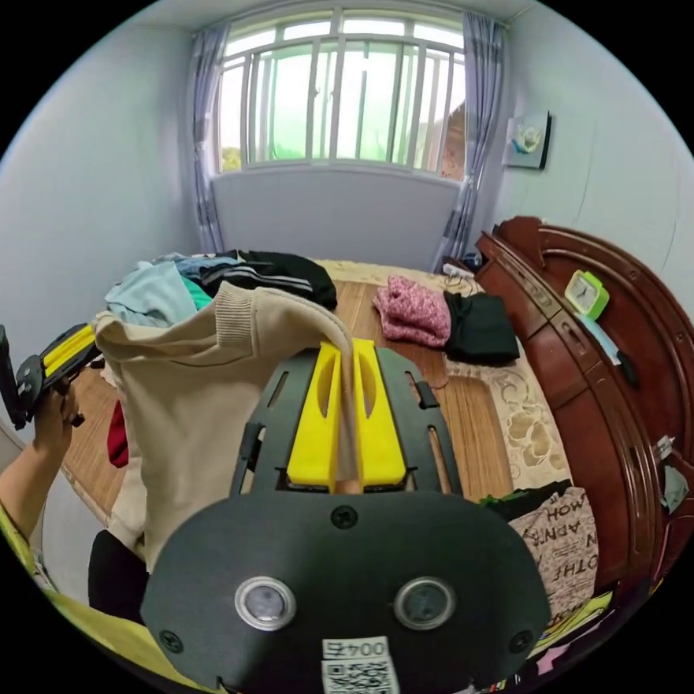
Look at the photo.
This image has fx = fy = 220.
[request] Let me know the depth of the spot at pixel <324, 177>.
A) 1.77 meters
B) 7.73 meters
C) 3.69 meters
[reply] A) 1.77 meters
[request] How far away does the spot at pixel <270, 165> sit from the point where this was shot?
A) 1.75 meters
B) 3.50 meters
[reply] A) 1.75 meters
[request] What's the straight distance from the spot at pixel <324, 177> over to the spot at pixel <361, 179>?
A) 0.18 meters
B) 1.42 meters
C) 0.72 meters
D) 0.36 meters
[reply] D) 0.36 meters
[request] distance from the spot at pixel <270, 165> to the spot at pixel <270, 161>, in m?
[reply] 0.04 meters.
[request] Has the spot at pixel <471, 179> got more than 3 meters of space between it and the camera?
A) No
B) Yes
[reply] A) No
